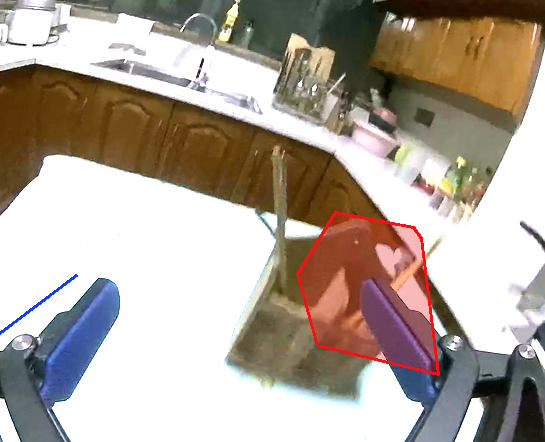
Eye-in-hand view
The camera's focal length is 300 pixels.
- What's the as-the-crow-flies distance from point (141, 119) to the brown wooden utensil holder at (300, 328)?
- About 1.14 metres
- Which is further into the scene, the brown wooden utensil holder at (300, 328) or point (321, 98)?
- Point (321, 98)
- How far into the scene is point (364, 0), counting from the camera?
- About 1.53 metres
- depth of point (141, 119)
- About 1.12 metres
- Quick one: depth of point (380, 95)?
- About 1.85 metres
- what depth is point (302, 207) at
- About 1.44 metres
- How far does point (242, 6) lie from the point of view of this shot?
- About 1.47 metres
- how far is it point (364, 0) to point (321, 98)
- About 0.84 metres
